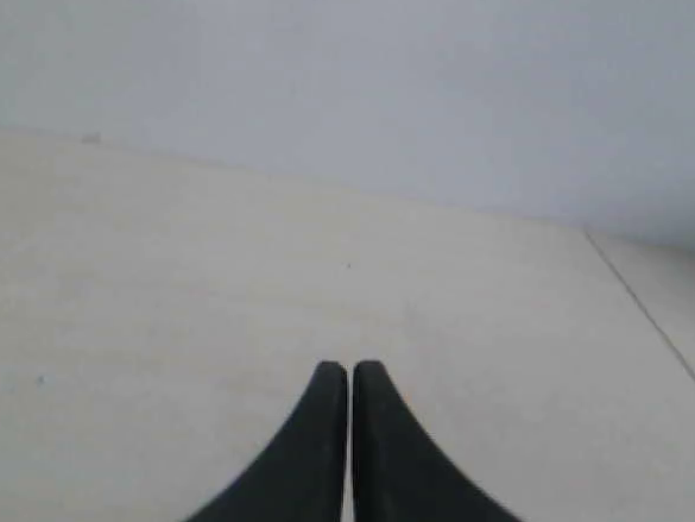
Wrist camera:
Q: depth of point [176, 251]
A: Around 50.7cm.
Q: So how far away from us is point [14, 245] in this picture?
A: It's 47.1cm away.
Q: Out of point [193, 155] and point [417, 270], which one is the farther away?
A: Point [193, 155], it's more distant.
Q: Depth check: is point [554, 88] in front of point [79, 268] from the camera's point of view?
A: no
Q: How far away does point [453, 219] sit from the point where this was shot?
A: It's roughly 67.5cm from the lens.
